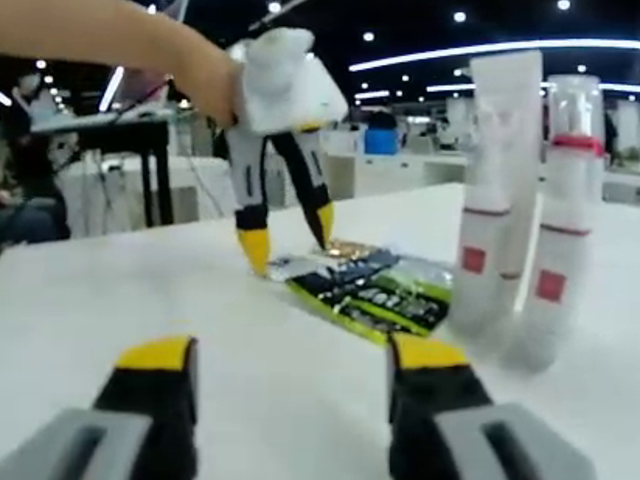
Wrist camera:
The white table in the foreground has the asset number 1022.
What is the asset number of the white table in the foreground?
It is 1022.

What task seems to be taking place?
A hand-held gripper seems to be picking up or moving a shiny packet on the table.

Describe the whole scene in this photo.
A white table in a large indoor workspace holds a shiny green and black packet and some pale tubes with red markings. A gripper with yellow-tipped fingers reaches down to the packet, with someone's arm behind it, while another pair of yellow-tipped fingers shows at the bottom of the view. Desks and bright ceiling lights fill the background.

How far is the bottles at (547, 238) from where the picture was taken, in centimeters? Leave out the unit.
13.6

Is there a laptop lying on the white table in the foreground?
No, there isn't.

